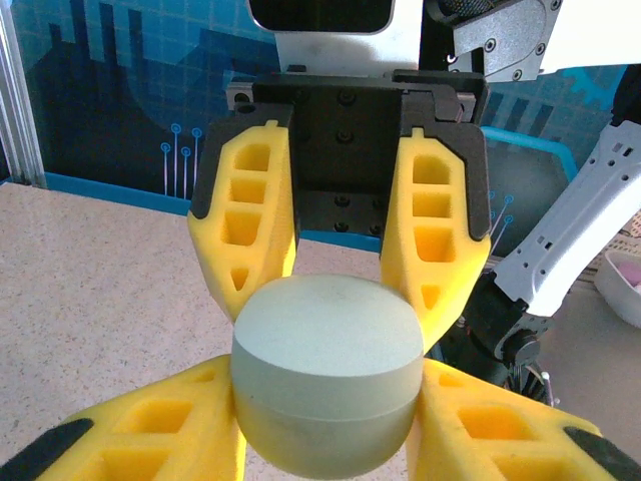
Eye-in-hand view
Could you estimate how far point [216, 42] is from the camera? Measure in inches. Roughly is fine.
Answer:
I'd say 23 in.
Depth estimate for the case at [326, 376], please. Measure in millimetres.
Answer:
Looks like 62 mm.
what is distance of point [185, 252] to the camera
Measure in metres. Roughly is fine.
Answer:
Roughly 0.60 m.
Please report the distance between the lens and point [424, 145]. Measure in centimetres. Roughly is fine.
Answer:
Depth: 11 cm.
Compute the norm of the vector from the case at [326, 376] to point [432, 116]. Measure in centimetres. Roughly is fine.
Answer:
It's about 9 cm.
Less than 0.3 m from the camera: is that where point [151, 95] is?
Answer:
Nope
